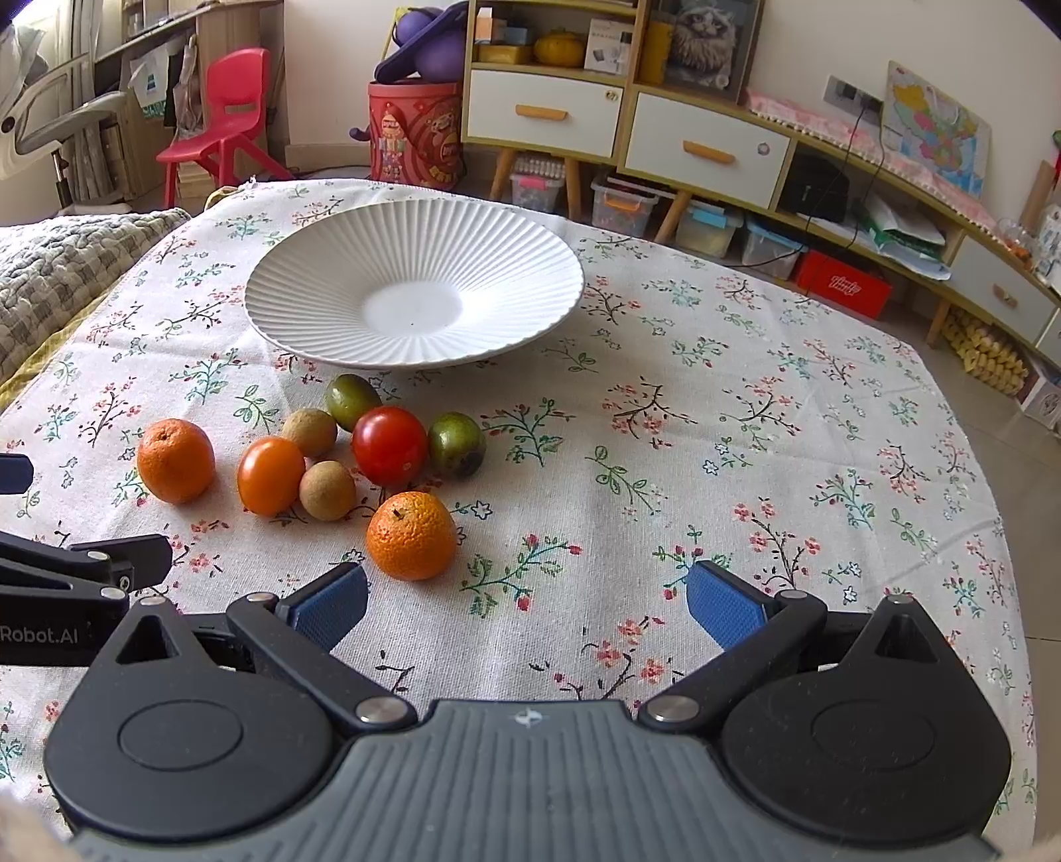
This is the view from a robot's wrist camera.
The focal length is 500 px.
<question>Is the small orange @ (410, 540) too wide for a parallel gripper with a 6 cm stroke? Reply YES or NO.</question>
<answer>NO.</answer>
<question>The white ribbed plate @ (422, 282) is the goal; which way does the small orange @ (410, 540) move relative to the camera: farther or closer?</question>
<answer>Farther.</answer>
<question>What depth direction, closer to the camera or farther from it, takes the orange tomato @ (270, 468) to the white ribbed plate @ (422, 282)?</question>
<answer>Farther.</answer>
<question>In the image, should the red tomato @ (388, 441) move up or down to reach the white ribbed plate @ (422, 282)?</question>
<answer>Up.</answer>
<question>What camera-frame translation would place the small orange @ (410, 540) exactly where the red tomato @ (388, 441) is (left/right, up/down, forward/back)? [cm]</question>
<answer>Left 2 cm, up 4 cm, forward 3 cm.</answer>
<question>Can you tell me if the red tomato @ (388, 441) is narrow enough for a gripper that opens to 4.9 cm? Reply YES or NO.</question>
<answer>YES.</answer>
